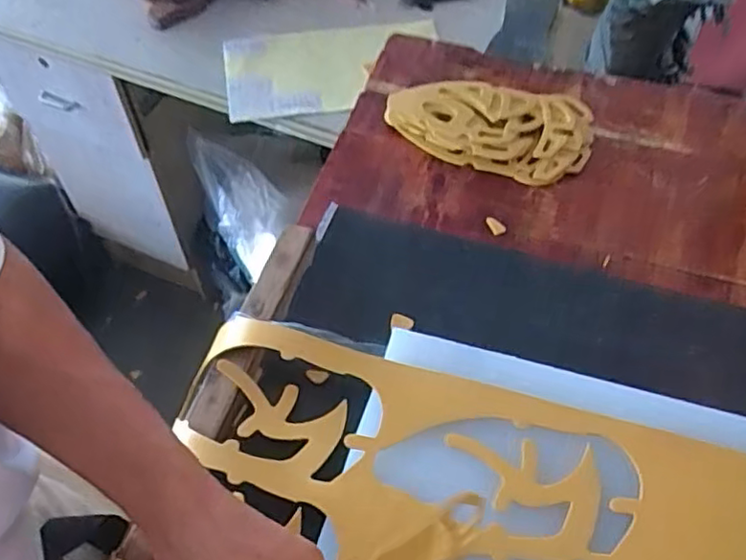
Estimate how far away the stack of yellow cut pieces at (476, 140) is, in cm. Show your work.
Edge pixels: (383, 116), (591, 147)
Real size: about 24.5 cm
Apparent size = sqrt((591 - 383)^2 + (147 - 116)^2) = 210 px
Focal length: about 640 px
Depth = focal length * real size / apparent size = 640 * 24.5 / 210 = 74.7 cm
